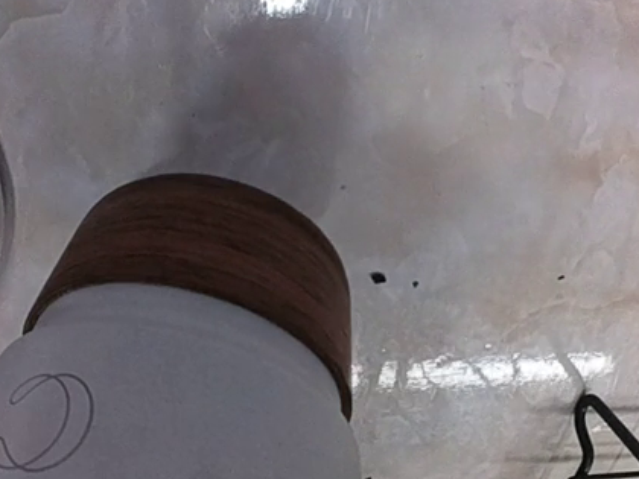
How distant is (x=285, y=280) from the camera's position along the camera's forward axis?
0.09 meters

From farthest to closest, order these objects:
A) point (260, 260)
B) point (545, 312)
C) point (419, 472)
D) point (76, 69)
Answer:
point (419, 472) > point (545, 312) > point (76, 69) > point (260, 260)

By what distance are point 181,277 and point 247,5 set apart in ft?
0.29

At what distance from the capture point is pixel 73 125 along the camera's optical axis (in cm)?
14.4

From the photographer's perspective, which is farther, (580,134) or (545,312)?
(545,312)

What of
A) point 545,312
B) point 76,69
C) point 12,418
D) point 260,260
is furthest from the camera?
point 545,312

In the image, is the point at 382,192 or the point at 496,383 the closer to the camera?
the point at 382,192

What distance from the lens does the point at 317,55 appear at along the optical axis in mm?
143

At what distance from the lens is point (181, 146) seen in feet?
0.49

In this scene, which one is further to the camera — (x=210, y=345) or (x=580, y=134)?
(x=580, y=134)

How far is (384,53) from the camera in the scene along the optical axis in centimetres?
14.3

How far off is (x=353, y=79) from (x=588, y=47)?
75 millimetres

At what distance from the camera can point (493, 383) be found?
186mm

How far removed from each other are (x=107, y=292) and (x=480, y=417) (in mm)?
158

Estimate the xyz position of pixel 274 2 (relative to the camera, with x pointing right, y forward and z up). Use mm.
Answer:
(-12, 136, 64)

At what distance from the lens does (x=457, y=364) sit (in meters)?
0.18

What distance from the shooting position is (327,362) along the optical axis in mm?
88

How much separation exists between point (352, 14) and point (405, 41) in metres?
0.02

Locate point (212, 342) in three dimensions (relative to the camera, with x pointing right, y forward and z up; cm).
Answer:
(-1.5, 7.2, -1.4)

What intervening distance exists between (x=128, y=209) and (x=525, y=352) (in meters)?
0.15

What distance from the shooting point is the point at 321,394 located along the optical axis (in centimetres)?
7.9

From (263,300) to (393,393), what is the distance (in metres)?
0.12

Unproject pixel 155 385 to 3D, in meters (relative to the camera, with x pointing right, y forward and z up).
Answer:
(-0.021, 0.064, -0.018)
